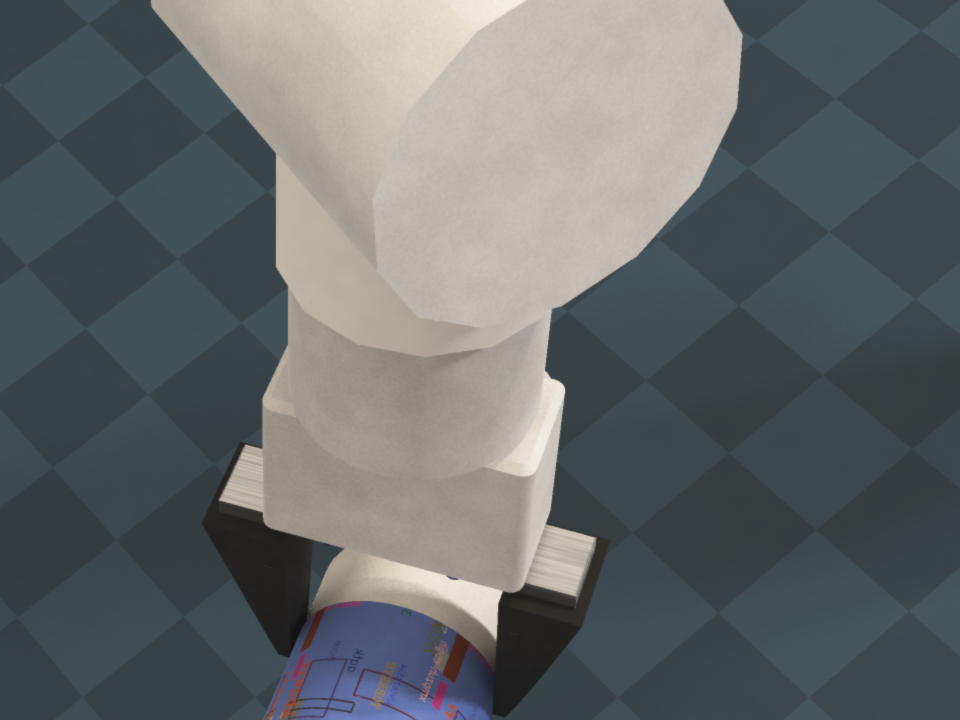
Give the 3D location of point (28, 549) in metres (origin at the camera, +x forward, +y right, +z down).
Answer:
(1.107, -0.192, 0.081)

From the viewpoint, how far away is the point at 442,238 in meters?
0.534

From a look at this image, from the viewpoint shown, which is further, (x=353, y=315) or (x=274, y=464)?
(x=274, y=464)

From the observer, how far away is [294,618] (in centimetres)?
73.6

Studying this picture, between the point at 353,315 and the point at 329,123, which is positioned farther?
the point at 353,315

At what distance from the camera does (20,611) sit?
1090 millimetres

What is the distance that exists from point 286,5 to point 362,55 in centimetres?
2.7

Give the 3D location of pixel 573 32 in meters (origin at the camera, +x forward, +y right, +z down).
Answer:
(0.516, 0.019, -0.065)

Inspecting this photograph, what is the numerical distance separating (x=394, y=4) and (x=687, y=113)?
7.5 centimetres

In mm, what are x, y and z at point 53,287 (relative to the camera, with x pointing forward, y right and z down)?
(1188, -195, -33)

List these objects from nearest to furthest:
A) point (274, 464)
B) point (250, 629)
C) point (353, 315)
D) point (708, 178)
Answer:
1. point (353, 315)
2. point (274, 464)
3. point (250, 629)
4. point (708, 178)

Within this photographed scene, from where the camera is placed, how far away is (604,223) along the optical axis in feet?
1.841

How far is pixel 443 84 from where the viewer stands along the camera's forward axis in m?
0.504

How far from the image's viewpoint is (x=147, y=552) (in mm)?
1093

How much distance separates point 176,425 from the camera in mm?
1128

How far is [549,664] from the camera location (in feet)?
2.313

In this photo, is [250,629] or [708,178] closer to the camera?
[250,629]

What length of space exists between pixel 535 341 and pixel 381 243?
10.3cm

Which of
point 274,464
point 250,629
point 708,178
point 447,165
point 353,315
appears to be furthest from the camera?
point 708,178

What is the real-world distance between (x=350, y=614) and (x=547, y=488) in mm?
81

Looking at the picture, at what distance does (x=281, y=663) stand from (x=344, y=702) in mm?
349

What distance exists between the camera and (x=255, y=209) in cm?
118.8

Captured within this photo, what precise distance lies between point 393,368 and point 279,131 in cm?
8.0
